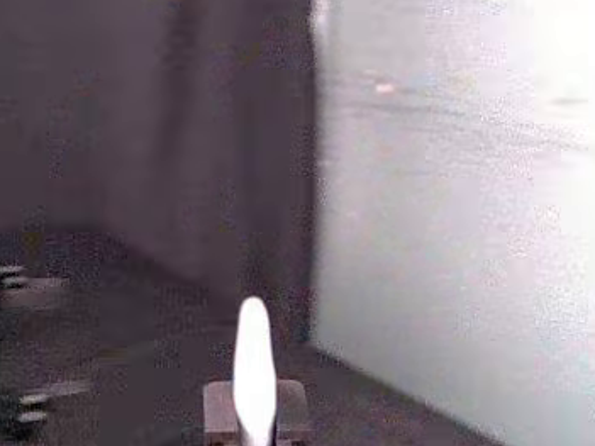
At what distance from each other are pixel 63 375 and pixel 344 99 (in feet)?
1.728

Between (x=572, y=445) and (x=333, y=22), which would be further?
(x=333, y=22)

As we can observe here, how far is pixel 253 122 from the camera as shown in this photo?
0.889 m

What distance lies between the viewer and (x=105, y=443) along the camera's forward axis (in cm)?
45.4

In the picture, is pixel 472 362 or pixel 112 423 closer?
pixel 112 423

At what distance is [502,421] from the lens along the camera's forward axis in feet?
2.771

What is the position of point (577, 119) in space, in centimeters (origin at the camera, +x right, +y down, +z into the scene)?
(27.8, -10.6, 70.2)

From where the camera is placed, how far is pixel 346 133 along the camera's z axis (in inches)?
35.46

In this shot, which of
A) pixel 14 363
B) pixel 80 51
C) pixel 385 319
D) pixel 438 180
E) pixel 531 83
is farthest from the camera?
pixel 385 319

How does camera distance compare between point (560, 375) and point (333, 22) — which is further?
point (333, 22)

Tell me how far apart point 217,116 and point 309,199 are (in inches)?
6.55

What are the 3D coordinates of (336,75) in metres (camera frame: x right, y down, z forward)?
(0.052, -0.197, 0.890)

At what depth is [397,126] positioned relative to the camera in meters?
0.845

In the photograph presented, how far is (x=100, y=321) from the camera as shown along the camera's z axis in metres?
0.613

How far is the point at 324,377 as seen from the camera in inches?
21.71

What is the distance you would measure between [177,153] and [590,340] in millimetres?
523

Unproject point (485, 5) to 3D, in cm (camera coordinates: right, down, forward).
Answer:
(20.3, -23.5, 73.2)

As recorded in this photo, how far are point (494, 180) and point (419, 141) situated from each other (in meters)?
0.102

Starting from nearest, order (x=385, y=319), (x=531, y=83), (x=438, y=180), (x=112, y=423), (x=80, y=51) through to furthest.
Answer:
(x=112, y=423)
(x=531, y=83)
(x=80, y=51)
(x=438, y=180)
(x=385, y=319)

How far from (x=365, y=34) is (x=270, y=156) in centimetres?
20.1

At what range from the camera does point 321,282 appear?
3.244 feet

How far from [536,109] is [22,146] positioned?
1.929 ft

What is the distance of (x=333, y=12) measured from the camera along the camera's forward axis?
869 millimetres
